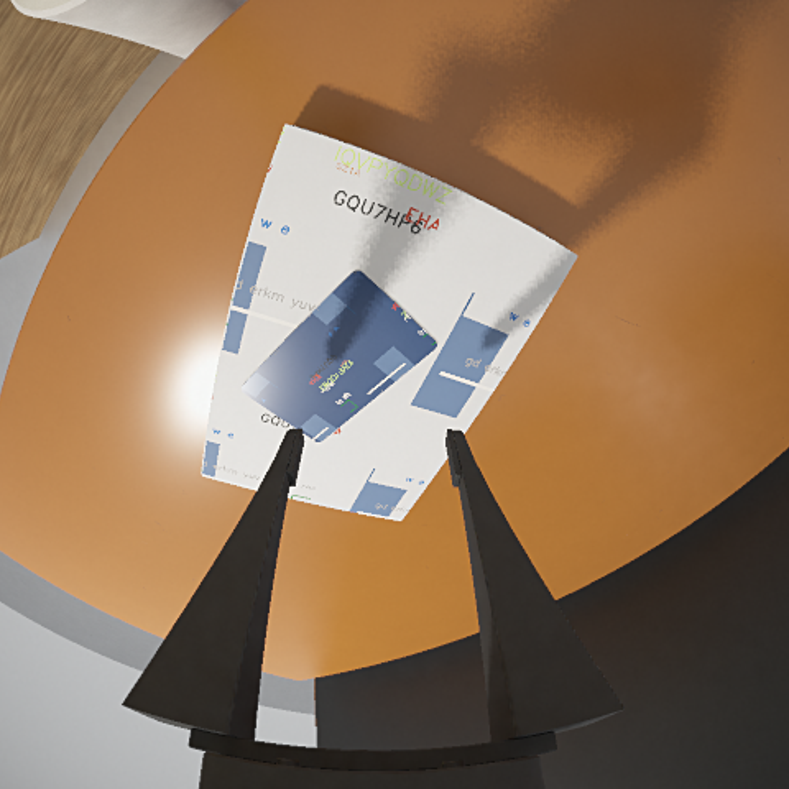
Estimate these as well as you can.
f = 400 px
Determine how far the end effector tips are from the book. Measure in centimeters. 7 cm
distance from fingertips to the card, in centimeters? 4 cm
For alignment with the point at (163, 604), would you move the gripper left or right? left
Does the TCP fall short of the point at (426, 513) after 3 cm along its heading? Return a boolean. true
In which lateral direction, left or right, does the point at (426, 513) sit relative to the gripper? right
